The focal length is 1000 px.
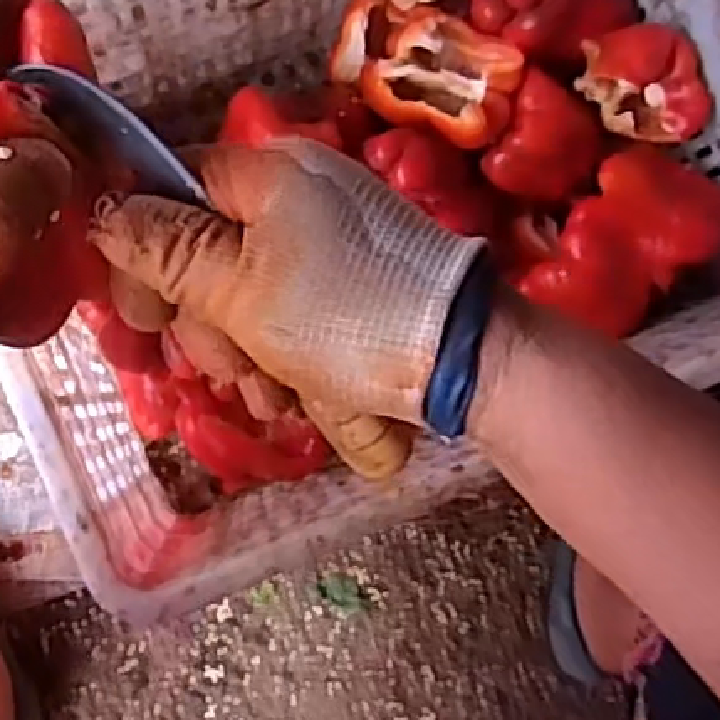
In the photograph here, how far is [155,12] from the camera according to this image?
2.031 feet

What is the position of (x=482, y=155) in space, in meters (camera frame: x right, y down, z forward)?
(0.091, -0.155, 0.752)

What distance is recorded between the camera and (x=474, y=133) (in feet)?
2.312

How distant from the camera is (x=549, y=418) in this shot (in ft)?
0.959

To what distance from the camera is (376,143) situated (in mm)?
720

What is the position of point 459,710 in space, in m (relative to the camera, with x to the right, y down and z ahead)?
(0.074, 0.270, 0.813)

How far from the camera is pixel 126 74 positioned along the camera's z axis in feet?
2.282

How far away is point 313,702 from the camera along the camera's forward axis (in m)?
0.805

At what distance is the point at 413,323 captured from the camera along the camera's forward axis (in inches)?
10.91

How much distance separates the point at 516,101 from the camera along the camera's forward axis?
0.731 meters

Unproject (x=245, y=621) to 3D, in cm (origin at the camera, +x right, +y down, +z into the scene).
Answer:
(-9.2, 20.4, 80.4)

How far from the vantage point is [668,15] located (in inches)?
28.16

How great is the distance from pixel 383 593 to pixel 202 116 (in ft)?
1.330

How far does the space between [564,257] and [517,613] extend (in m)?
0.289

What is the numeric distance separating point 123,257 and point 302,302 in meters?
0.056
